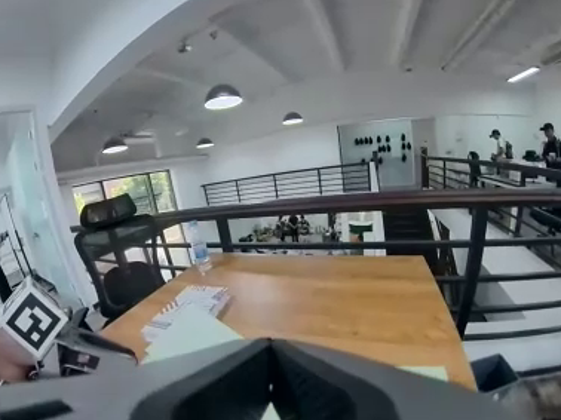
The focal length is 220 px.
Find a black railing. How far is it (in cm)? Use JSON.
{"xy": [340, 178], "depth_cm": 665.3}
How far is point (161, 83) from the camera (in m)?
4.048
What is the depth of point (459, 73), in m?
4.210
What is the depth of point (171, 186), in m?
7.244
